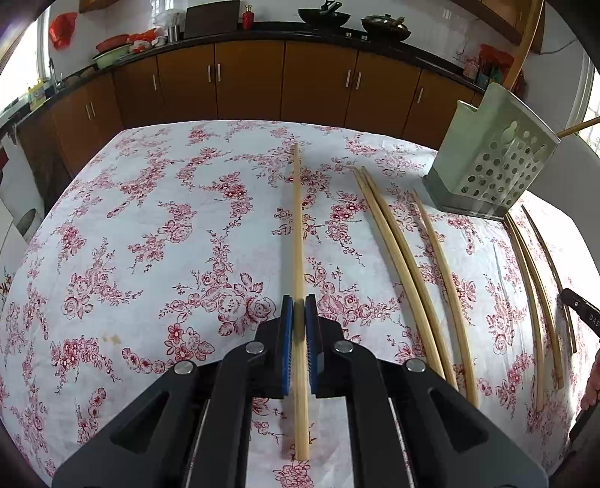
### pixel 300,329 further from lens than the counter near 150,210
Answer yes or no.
No.

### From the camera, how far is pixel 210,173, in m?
It's 0.199 meters away.

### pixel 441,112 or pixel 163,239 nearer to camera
Pixel 163,239 is closest.

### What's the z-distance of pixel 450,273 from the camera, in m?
About 0.149 meters from the camera.

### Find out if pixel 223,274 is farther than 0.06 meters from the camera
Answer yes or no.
Yes.

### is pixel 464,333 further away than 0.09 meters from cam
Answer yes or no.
Yes.

